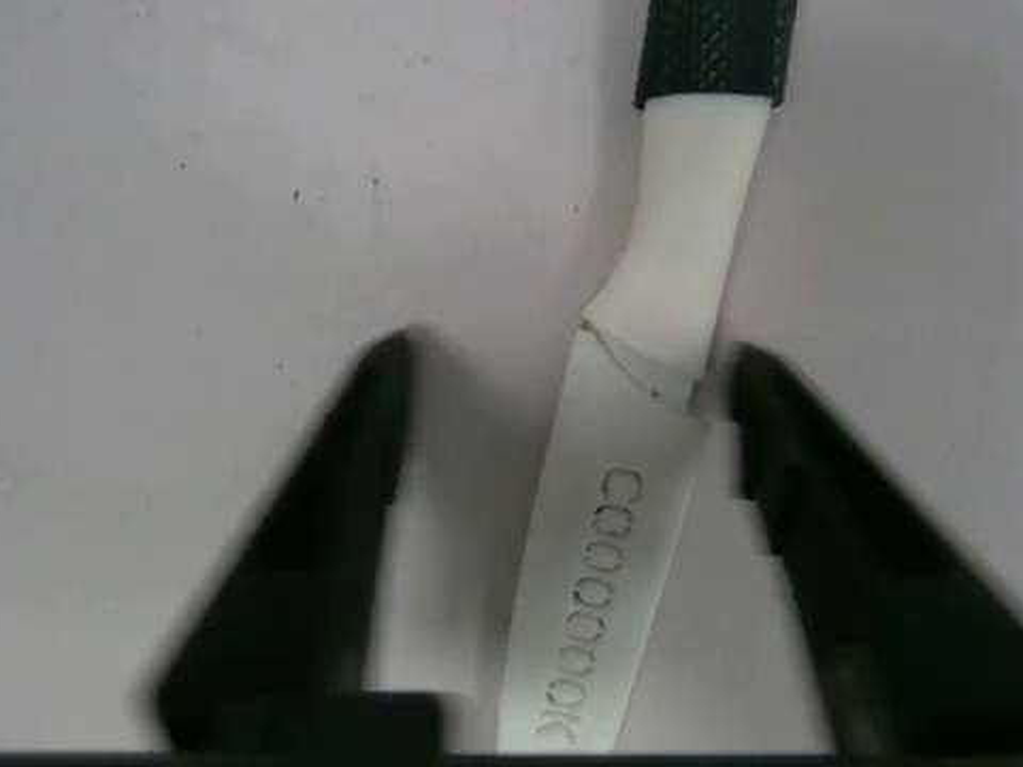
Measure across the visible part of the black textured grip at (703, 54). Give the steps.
Actual span ≈ 2.3 cm
Endpoints: (642, 54), (789, 54)
Apparent span = 789 - 642 = 147 px
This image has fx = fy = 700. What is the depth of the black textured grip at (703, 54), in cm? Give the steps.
Depth = focal length · actual span / apparent span = 700 · 2.3 / 147 = 11.0 cm
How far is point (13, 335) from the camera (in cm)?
12.5
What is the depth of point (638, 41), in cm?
11.6
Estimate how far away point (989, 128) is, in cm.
12.1
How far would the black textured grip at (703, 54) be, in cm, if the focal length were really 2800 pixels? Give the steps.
Depth = focal length · actual span / apparent span = 2800 · 2.3 / 147 = 43.8 cm
